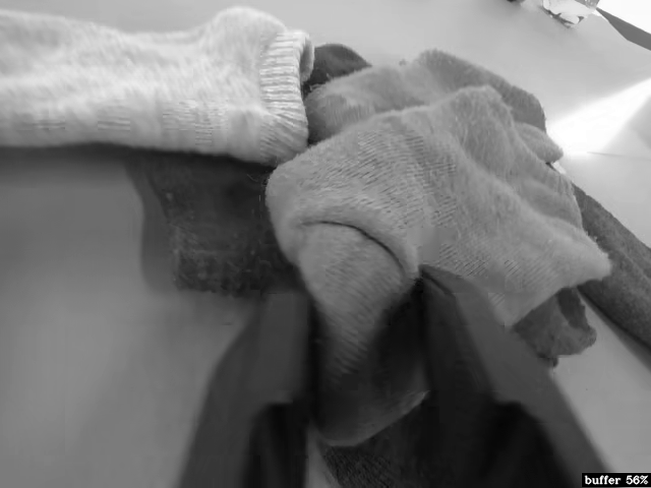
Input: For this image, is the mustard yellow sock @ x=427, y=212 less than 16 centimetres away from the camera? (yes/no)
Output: yes
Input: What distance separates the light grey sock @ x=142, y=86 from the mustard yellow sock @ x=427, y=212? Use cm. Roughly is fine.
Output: 9 centimetres
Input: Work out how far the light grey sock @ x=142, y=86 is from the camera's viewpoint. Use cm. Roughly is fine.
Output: 12 centimetres
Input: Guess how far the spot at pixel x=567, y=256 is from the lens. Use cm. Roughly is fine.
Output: 13 centimetres
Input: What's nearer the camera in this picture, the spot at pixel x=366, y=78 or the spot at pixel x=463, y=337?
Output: the spot at pixel x=463, y=337
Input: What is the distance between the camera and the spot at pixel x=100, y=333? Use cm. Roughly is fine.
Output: 10 centimetres
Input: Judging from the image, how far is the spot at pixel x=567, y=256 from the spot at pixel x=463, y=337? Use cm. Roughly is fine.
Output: 8 centimetres
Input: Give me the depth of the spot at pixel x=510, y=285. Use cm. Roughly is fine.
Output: 11 centimetres
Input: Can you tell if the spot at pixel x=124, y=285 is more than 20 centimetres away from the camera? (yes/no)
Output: no
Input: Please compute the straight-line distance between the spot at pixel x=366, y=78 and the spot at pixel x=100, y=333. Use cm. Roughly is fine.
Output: 12 centimetres
